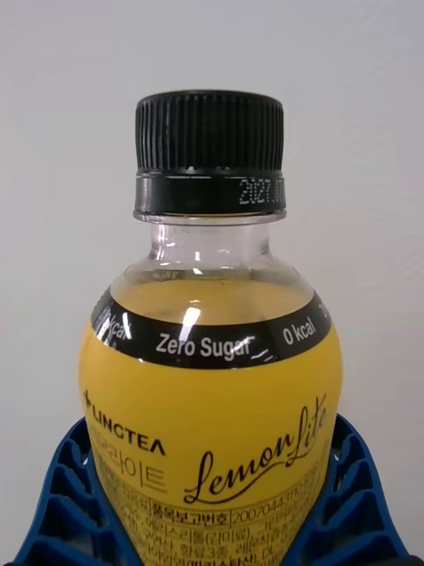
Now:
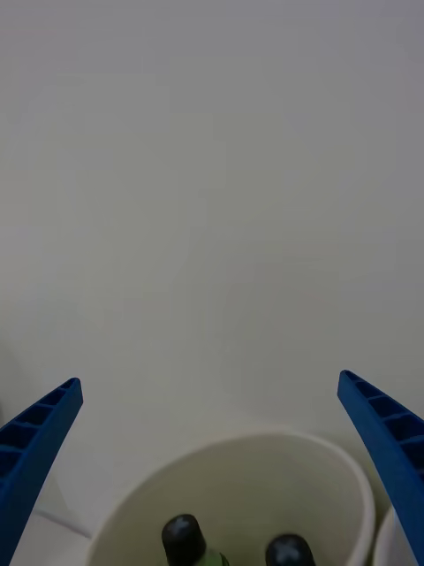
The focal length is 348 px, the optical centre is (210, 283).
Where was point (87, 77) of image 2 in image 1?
out of view
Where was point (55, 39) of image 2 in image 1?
out of view
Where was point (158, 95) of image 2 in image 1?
out of view
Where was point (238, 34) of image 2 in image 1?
out of view
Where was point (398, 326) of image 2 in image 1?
out of view
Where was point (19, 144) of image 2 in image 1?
out of view
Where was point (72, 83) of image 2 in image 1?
out of view
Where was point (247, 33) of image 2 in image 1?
out of view
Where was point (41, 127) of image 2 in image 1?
out of view
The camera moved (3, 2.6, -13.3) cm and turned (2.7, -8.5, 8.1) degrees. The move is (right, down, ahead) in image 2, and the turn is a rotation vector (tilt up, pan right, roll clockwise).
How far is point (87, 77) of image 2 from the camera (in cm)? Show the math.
In image 1: out of view, so can't triangulate
Depth by eye: about 34.6 cm
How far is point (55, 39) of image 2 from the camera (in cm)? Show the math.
In image 1: out of view, so can't triangulate
Depth by eye: about 35.9 cm
